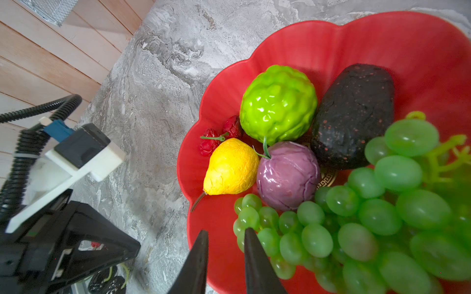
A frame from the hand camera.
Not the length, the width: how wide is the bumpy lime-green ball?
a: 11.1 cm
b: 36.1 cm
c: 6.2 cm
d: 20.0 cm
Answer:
c
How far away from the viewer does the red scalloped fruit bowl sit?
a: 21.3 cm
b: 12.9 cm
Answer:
b
